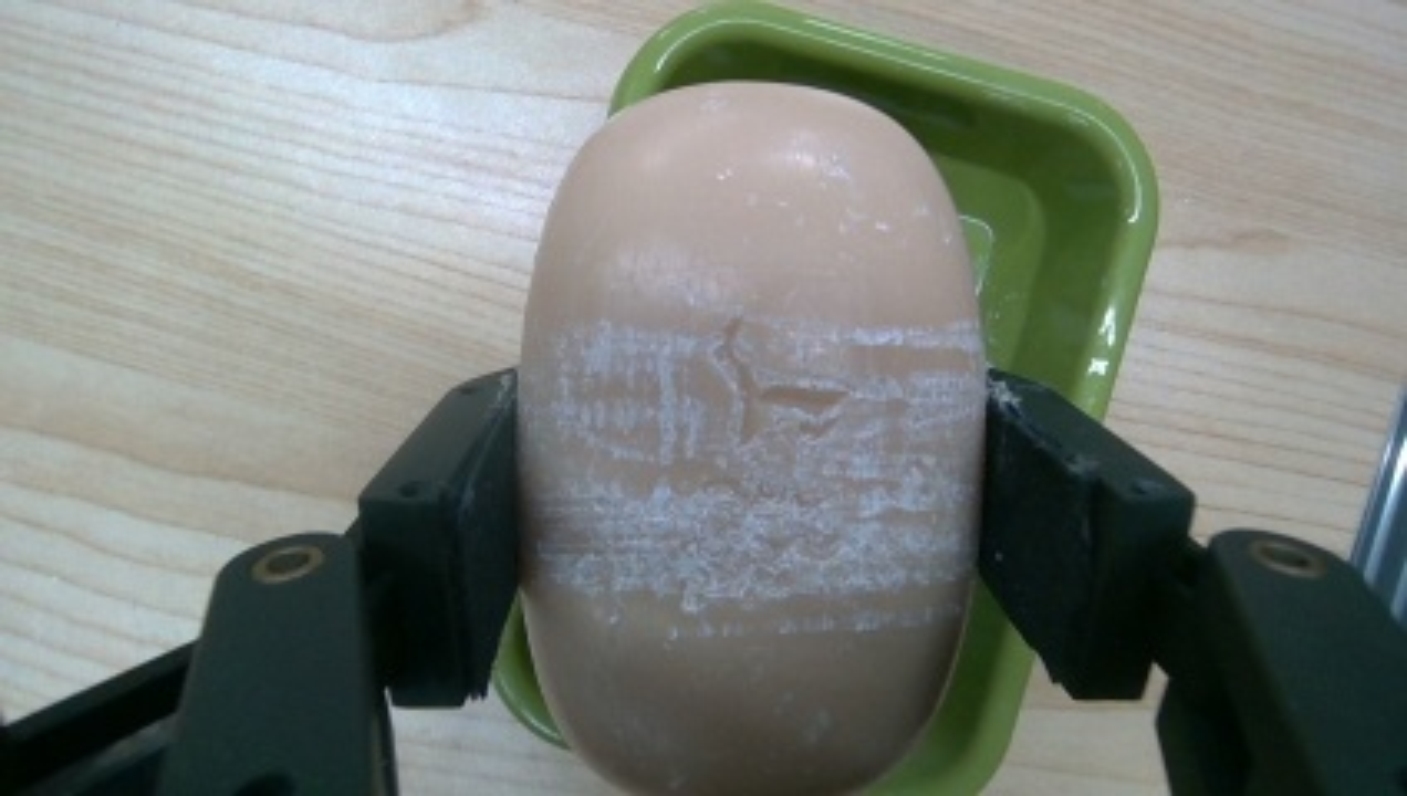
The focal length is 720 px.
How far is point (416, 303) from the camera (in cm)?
15.2
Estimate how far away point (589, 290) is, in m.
0.070
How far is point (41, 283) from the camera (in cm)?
15.6
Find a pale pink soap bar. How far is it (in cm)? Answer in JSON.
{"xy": [748, 412], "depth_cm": 6.9}
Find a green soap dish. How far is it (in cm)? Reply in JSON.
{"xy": [1063, 184], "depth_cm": 13.1}
